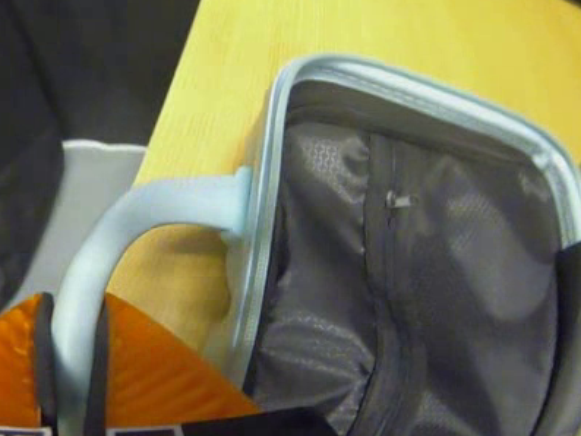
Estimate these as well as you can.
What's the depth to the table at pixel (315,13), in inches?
14.3 in
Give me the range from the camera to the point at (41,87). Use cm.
72.9 cm
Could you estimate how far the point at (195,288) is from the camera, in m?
0.224 m
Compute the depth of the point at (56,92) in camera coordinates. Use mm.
790 mm
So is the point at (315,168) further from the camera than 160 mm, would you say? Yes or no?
Yes
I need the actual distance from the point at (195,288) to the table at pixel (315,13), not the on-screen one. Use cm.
27.6 cm
